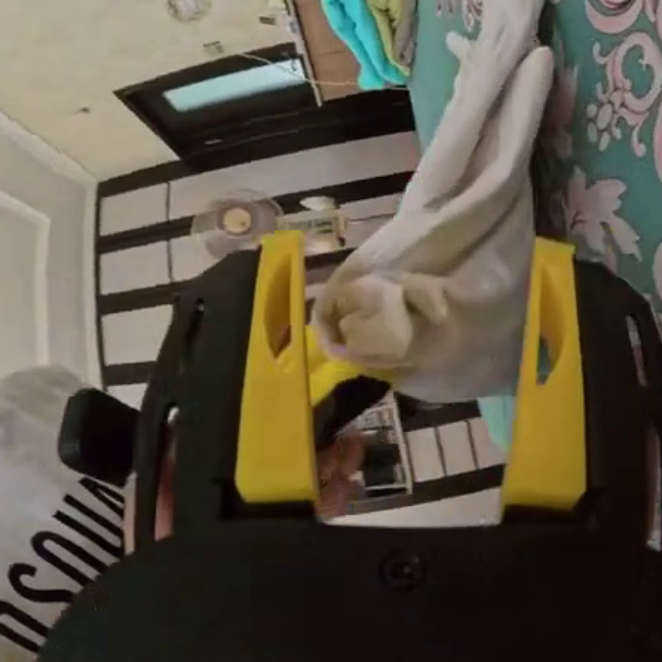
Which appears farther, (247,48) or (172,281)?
(172,281)

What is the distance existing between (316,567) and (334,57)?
2002 mm

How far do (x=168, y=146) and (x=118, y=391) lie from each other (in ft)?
6.152

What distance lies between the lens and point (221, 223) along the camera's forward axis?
189.5 cm

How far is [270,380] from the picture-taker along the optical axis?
3.16 inches

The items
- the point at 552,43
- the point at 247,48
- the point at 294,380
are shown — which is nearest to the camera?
the point at 294,380

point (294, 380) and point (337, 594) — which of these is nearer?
point (337, 594)

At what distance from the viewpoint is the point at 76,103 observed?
7.285 ft

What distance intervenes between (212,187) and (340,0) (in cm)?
271.4

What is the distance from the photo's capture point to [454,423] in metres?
2.784

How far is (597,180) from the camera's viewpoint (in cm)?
17.4

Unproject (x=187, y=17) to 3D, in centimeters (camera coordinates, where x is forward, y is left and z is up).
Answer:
(169.8, 81.4, 155.3)

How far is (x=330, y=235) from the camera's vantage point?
2144 millimetres

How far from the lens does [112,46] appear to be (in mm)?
1816

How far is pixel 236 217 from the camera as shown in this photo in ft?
6.211

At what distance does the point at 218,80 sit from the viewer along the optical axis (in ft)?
7.456

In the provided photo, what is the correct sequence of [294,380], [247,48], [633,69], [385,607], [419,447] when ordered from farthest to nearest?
[419,447] > [247,48] > [633,69] > [294,380] > [385,607]

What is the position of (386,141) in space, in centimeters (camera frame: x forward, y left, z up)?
(283.2, -38.9, 138.8)

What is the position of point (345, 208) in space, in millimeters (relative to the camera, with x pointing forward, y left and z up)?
(2848, -88, 858)

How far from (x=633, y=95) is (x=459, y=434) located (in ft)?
9.417

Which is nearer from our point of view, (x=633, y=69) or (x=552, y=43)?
(x=633, y=69)

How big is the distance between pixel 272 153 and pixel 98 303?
1828mm

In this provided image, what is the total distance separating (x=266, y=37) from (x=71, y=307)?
2403mm
